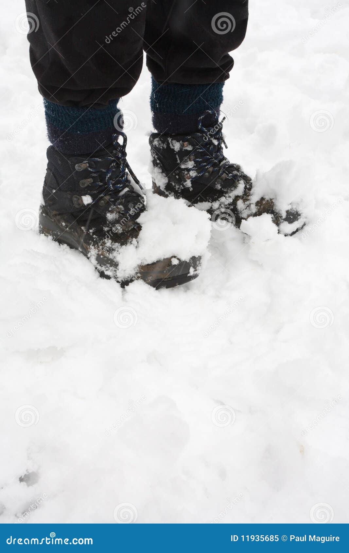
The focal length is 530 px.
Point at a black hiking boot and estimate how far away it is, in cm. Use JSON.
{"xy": [102, 213], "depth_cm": 83.4}
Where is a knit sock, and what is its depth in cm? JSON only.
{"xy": [80, 126], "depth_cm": 77.2}
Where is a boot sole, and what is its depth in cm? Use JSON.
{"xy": [145, 273], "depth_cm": 82.6}
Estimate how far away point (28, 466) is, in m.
0.65
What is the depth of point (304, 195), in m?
0.91
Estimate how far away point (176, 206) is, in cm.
84.7
